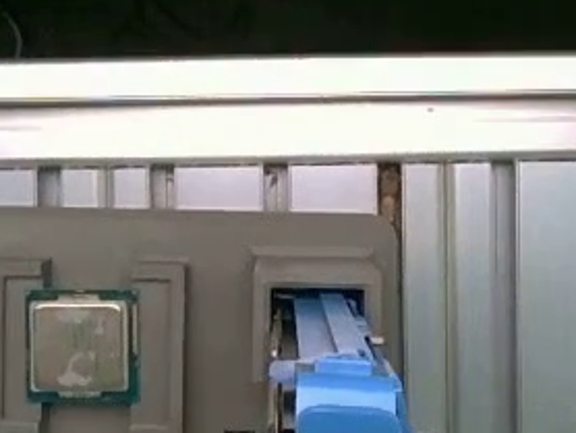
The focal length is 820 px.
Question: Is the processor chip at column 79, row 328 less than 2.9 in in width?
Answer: yes

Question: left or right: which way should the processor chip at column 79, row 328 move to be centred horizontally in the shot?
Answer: right

